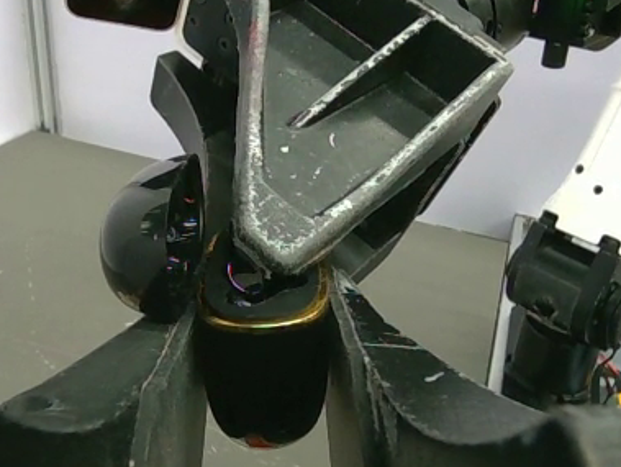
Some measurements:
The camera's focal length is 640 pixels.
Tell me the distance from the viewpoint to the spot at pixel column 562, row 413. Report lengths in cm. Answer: It's about 3.5cm away.
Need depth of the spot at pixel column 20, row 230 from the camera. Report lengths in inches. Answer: Approximately 27.8in.
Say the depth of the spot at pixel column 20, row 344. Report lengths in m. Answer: I'd estimate 0.544m.
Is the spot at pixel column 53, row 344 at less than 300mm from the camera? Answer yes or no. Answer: no
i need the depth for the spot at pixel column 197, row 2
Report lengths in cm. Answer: Close to 20.5cm.
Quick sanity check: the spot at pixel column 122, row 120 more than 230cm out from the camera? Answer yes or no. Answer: no
